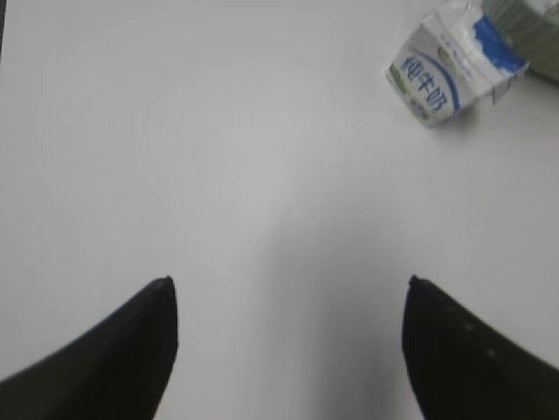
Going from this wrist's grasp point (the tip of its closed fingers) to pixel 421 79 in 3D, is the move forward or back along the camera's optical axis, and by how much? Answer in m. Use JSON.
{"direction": "forward", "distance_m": 0.199}

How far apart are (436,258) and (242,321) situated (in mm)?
173

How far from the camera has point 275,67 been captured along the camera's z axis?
38.4cm

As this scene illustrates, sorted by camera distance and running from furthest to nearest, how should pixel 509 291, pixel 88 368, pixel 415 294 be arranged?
pixel 509 291 > pixel 415 294 > pixel 88 368

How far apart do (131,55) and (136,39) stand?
15mm

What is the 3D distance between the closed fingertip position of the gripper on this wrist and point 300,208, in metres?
0.255

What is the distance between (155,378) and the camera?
0.340 ft

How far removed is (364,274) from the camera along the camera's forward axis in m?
0.366

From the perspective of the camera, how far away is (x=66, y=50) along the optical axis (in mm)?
400

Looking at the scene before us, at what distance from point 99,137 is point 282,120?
0.550ft

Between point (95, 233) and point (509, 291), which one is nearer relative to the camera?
point (509, 291)

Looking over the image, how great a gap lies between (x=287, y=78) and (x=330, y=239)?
14.7 centimetres

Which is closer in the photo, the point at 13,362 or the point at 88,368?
the point at 88,368

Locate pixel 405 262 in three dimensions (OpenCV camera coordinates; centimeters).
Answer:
(10.5, 5.4, 36.4)

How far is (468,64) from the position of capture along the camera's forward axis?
10.50 inches

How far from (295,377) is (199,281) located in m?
0.115

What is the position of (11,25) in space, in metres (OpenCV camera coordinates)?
(-0.254, -0.162, 0.406)

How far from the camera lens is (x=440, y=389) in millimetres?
96

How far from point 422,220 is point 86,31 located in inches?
13.70

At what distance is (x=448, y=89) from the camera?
0.974 feet

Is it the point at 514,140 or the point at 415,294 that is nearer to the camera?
the point at 415,294

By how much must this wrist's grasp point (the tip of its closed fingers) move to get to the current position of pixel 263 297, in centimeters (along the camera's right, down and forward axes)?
(-1.9, 5.4, 25.1)

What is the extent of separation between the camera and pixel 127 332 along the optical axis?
0.089 meters

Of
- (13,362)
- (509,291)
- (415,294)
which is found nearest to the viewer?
(415,294)

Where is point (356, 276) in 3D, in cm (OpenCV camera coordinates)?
(6.4, 6.7, 36.6)

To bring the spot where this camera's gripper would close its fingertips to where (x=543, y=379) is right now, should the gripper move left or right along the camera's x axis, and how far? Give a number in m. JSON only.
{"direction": "right", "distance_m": 0.042}

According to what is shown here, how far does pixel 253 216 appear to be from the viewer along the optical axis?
377 mm
